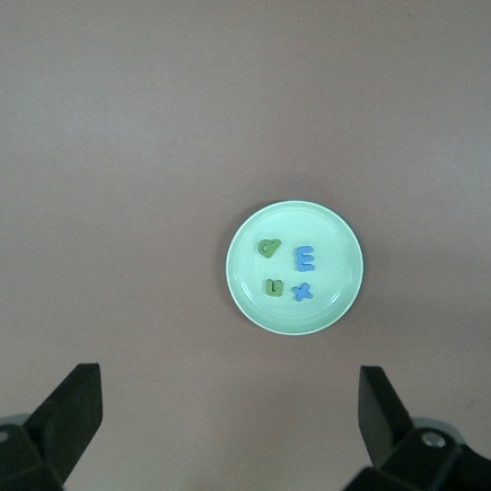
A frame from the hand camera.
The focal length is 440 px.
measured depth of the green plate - 66 centimetres.
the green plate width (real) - 20 centimetres.
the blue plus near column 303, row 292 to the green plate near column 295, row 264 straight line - 4 centimetres.
